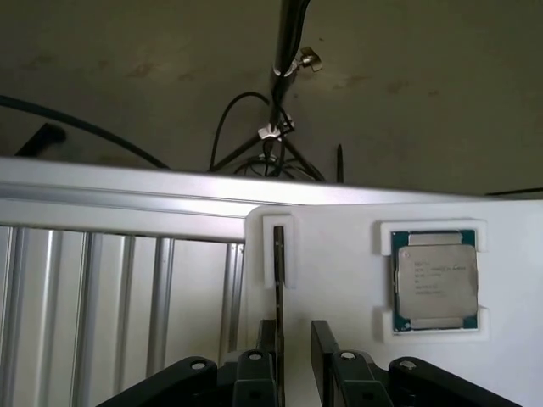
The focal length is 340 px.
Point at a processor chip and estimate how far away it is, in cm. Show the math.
Pixel: (434, 263)
Opposite edges: (434, 232), (436, 328)
Span in pixels = √((436 - 434)² + (328 - 232)²) = 96 px
Real span ≈ 5.0 cm
Depth = focal length · real span / span in pixels = 340 · 5.0 / 96 = 17.7 cm
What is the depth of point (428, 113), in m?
1.058
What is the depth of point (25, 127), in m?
0.992
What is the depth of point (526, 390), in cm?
18.3
